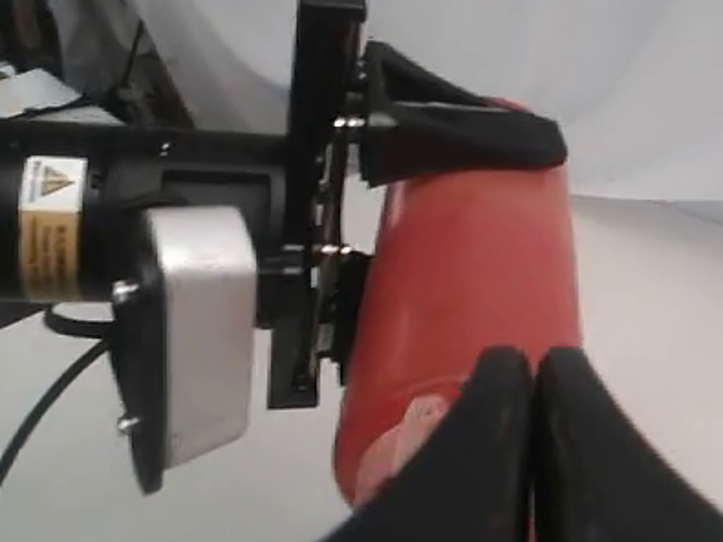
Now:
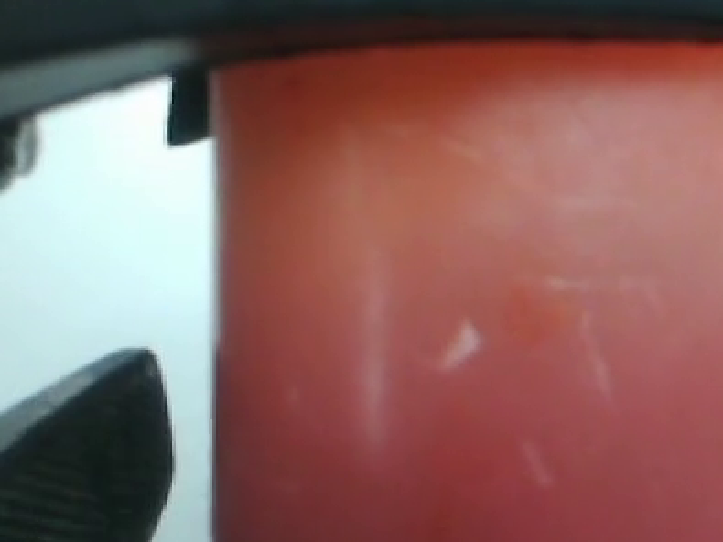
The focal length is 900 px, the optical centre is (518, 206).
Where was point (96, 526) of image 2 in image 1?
on the gripper
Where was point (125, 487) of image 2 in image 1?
on the gripper
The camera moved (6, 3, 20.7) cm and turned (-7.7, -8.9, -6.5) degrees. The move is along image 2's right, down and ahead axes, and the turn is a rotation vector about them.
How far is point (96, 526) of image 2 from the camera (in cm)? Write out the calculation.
Match in image 1: it moves with the camera, so can't triangulate
Estimated depth ≈ 10.3 cm
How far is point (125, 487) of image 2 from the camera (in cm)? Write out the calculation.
Match in image 1: it moves with the camera, so can't triangulate
Estimated depth ≈ 10.9 cm
